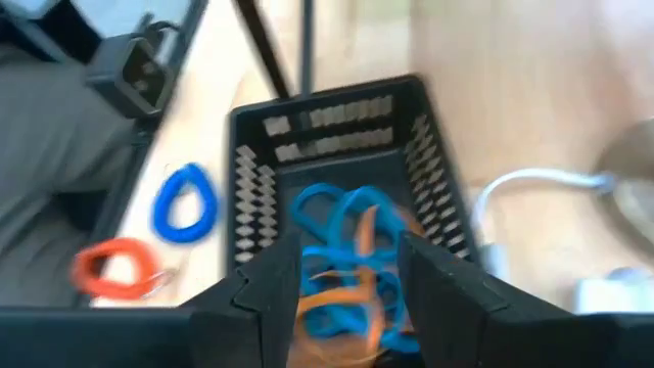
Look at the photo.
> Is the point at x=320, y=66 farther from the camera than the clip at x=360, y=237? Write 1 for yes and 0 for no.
1
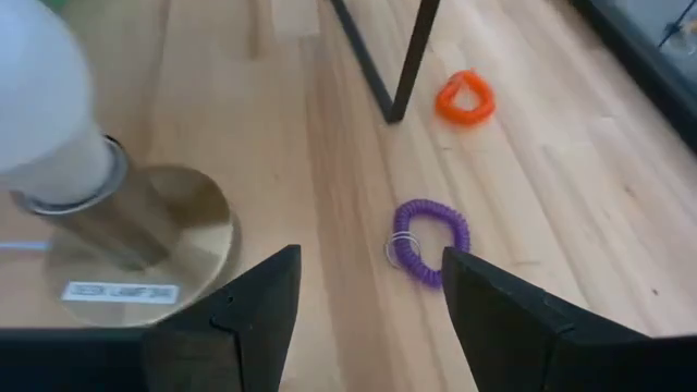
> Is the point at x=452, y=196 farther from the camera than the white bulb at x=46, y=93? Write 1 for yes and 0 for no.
1
